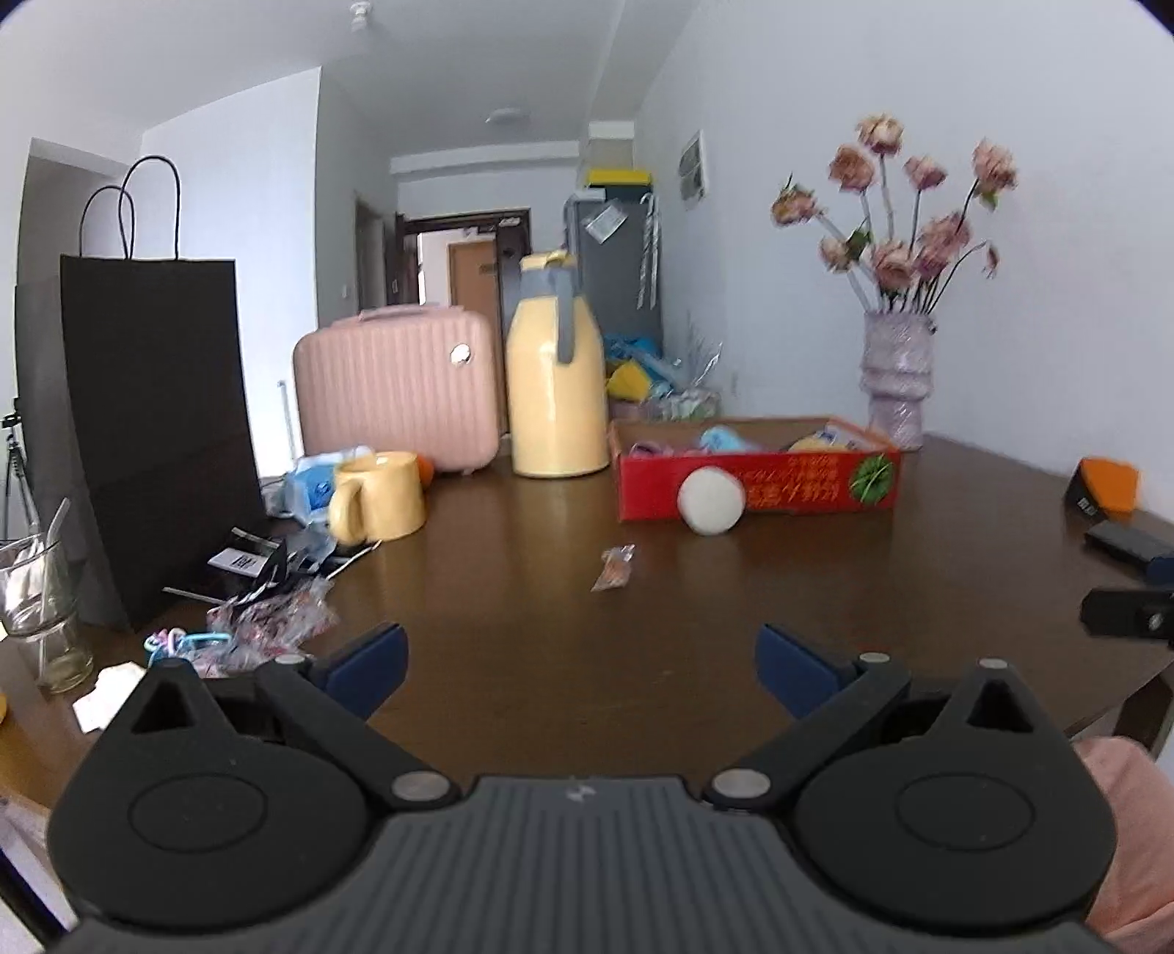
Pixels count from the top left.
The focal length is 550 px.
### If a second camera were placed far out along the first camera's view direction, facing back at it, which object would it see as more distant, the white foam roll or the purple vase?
the white foam roll

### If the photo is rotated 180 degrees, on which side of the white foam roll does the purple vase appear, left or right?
left

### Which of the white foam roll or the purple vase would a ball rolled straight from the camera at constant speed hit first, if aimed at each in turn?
the white foam roll

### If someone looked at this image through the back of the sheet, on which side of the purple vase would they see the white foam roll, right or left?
right

